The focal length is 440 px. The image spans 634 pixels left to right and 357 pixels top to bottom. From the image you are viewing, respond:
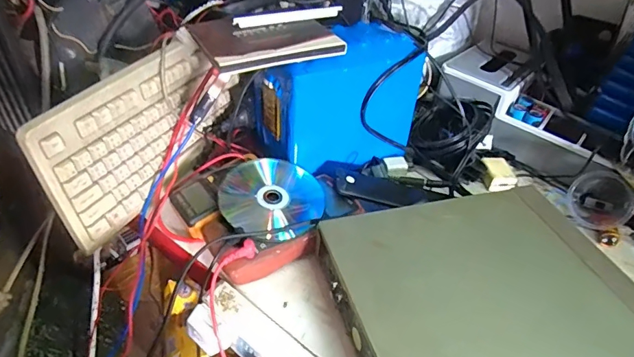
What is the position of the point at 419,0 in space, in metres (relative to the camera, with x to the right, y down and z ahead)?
(0.159, -0.276, 0.685)

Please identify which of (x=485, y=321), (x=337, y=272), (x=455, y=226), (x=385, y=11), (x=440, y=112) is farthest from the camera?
(x=385, y=11)

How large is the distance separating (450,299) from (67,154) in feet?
1.237

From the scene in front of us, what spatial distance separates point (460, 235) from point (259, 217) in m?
0.252

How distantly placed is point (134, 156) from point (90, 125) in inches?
2.55

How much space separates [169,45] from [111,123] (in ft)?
0.383

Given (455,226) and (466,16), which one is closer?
(455,226)

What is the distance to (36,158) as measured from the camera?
394 millimetres

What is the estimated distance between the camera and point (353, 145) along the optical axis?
22.00 inches

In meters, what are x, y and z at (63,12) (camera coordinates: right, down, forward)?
(-0.311, -0.203, 0.541)

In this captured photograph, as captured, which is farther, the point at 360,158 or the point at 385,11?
the point at 385,11

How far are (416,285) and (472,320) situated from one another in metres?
0.055

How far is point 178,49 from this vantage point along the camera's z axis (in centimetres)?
51.2

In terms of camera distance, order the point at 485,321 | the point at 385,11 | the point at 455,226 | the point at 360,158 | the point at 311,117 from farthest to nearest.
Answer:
the point at 385,11, the point at 360,158, the point at 311,117, the point at 455,226, the point at 485,321

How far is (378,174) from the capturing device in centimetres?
56.6

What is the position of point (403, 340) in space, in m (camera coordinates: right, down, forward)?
(0.070, 0.130, 0.355)

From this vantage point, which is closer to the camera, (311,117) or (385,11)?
(311,117)

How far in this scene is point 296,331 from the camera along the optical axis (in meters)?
0.415

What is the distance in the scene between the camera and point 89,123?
42.7 centimetres

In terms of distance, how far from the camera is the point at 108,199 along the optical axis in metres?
0.467

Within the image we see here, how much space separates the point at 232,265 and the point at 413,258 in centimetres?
17.4

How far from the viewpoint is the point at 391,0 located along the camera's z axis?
0.705m

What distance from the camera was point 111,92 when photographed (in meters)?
0.444
